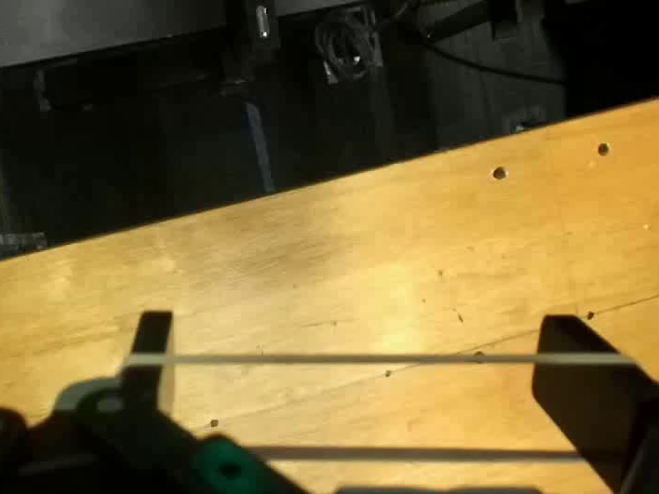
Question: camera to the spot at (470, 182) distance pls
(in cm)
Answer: 49.6 cm

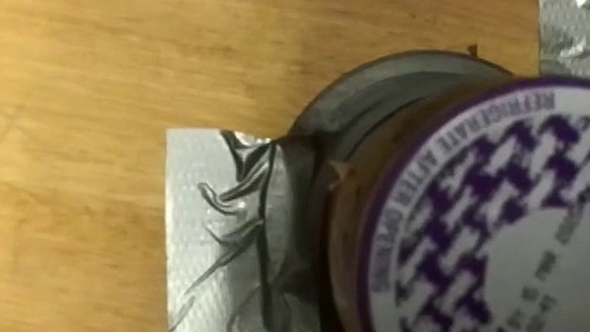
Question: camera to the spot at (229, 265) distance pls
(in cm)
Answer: 26.2 cm

